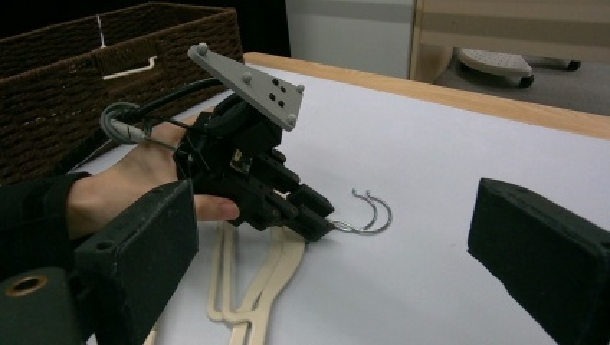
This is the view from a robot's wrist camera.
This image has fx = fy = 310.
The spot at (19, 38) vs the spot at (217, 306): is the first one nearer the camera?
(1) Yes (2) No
2
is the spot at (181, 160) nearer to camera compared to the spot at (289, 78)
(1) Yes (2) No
1
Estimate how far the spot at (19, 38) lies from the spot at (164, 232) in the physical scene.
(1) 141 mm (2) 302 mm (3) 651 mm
3
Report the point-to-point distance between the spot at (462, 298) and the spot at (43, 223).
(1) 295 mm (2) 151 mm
1
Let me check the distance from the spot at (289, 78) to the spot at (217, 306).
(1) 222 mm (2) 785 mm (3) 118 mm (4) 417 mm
4
